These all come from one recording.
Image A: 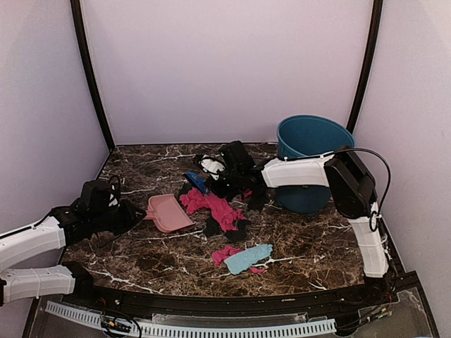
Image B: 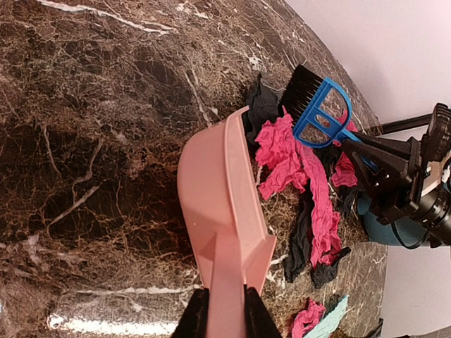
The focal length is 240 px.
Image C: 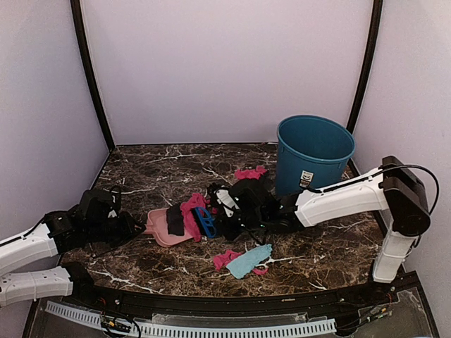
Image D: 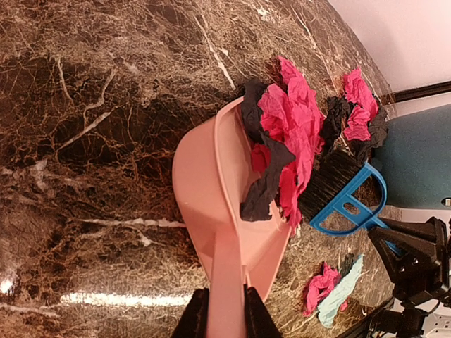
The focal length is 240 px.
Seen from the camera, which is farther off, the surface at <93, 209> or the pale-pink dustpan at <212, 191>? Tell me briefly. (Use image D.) The surface at <93, 209> is more distant.
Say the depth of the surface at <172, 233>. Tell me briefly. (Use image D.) Depth: 176 millimeters.
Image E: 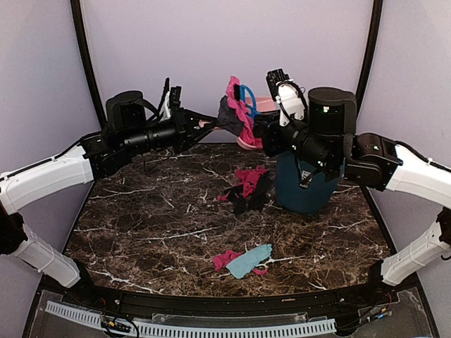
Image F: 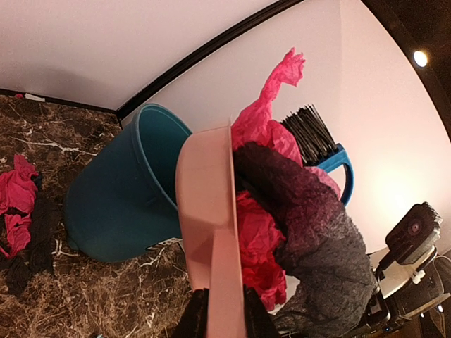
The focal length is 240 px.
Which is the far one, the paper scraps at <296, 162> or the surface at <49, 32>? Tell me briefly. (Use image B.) The more distant is the paper scraps at <296, 162>.
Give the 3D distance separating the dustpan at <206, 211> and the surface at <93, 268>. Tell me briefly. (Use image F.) ~426 millimeters
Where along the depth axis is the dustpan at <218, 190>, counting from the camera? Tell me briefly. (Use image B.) Approximately 123 millimeters.
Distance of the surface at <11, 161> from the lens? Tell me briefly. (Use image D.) Estimated at 113 millimeters.
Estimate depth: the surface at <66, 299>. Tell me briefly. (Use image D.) Roughly 123 millimeters.
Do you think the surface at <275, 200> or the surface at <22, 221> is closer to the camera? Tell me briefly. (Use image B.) Should be the surface at <22, 221>.
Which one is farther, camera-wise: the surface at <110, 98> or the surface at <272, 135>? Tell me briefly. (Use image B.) The surface at <272, 135> sits farther back.
